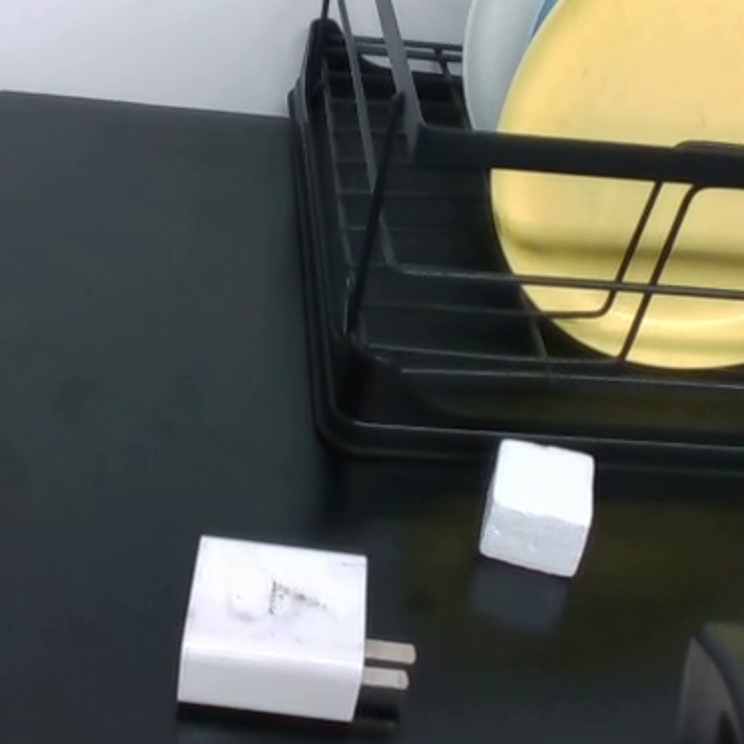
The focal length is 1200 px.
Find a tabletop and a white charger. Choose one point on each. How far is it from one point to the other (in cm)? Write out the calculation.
Tabletop: pixel (60, 413), depth ≈ 46.4 cm
White charger: pixel (280, 627), depth ≈ 36.0 cm
Offset across the image ≈ 10.8 cm
Depth offset = 46.4 − 36.0 = 10.4 cm
Distance = √(offset across the image² + depth offset²) = √(10.8² + 10.4²) = 15.0 cm
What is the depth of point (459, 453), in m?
0.468
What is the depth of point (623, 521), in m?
0.454
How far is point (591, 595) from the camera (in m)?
0.422
